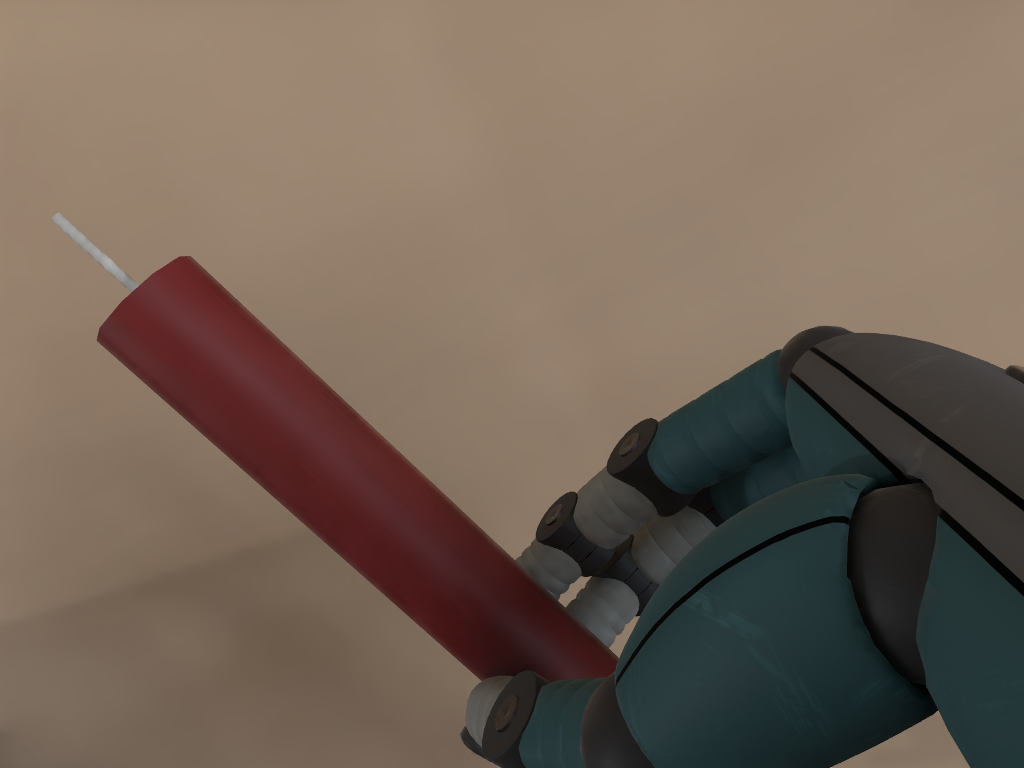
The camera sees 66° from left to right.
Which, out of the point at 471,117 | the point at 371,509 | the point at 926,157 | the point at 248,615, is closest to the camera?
the point at 371,509

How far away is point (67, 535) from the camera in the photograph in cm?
36.1

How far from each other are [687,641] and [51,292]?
32.0 centimetres

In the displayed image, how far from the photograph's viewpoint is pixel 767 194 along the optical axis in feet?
0.77

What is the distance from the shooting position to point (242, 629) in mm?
351

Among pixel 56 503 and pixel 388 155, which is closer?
pixel 388 155

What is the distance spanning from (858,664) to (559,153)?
0.20 metres

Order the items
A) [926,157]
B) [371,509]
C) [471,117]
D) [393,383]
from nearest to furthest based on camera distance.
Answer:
[371,509] → [926,157] → [471,117] → [393,383]

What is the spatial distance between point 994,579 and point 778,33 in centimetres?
19.9

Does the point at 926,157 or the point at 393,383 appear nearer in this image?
the point at 926,157

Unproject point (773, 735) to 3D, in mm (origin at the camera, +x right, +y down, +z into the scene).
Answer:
(25, 34, 76)

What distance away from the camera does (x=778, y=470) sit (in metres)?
0.14

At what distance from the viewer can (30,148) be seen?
298mm

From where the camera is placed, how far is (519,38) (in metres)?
0.24

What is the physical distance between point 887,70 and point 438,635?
0.19 m

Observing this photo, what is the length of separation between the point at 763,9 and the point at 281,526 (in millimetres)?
256

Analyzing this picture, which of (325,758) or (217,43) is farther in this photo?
(325,758)

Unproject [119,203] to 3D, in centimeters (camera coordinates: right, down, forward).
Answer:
(-14.8, -6.8, 29.6)

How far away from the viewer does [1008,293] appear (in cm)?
22.5

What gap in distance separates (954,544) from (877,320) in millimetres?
190

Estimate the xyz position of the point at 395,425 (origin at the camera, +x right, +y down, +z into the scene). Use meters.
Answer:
(-0.044, 0.016, 0.295)

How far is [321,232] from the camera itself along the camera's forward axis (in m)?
0.28

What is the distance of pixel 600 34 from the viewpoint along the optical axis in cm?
23.2
